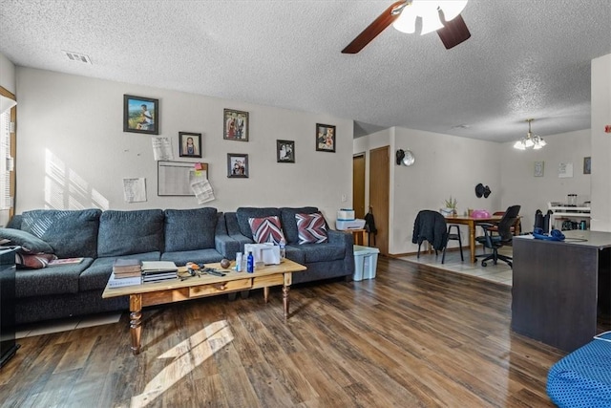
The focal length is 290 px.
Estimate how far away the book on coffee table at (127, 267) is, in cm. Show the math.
Opposite edges: (112, 266), (141, 265)
Real size ≈ 20.1 cm
Size in the image = √((141 - 112)² + (266 - 265)²) = 29 px
Distance = focal length × real size / size in the image = 290 × 20.1 / 29 = 201.0 cm
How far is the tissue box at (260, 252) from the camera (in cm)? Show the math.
Opposite edges: (244, 254), (280, 254)
Real size ≈ 33.3 cm
Size in the image = 280 - 244 = 36 px
Distance = focal length × real size / size in the image = 290 × 33.3 / 36 = 268.2 cm
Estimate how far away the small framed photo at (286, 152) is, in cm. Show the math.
Opposite edges: (285, 139), (285, 163)
Real size ≈ 33.9 cm
Size in the image = 163 - 139 = 24 px
Distance = focal length × real size / size in the image = 290 × 33.9 / 24 = 409.6 cm
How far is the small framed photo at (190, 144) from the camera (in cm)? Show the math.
Opposite edges: (190, 132), (190, 157)
Real size ≈ 32.0 cm
Size in the image = 157 - 132 = 25 px
Distance = focal length × real size / size in the image = 290 × 32.0 / 25 = 371.2 cm
